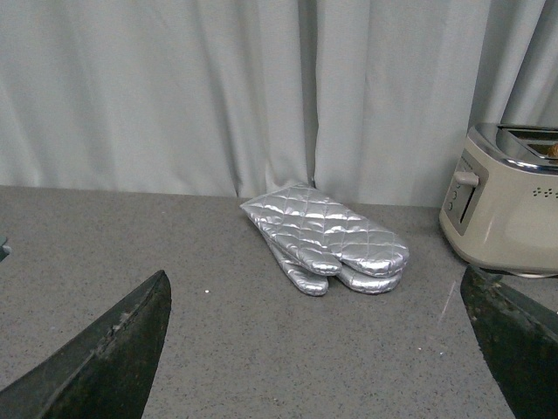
> Judging from the image, how far is point 471,227 from point 310,210 in inches? Just the number.
9.8
> How long would a straight line from point 517,122 to point 527,242 be in inches? Just the number.
9.0
> Tell me how far into the scene point 527,242 sits, measured from the camera. Report lengths in inches. Just the number.
19.1
> distance from camera to point 471,227 in inches? Just the number.
20.3
> Taking 10 inches as the threshold, is point 282,338 beyond it from the camera? Return a boolean.
true
> I'd like the distance from the camera to point 310,210. Report lengths in inches. Just the number.
23.8
> distance point 282,338 and point 67,315
Report lengths in inches. Just the number.
10.9
> Can you tell if point 67,315 is closer to the camera than point 517,122? Return a boolean.
true
